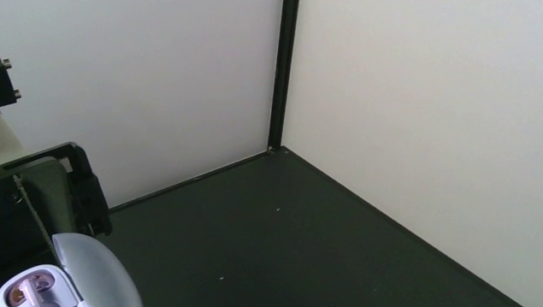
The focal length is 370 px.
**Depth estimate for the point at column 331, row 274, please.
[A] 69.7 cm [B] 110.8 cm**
[A]

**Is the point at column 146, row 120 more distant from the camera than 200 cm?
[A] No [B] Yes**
[A]

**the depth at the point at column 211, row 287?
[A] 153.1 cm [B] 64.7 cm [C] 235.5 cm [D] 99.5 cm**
[B]

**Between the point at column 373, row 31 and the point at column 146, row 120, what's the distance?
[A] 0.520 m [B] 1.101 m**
[A]

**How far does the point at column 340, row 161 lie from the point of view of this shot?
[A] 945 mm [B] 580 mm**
[A]

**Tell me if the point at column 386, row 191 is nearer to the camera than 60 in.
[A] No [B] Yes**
[B]

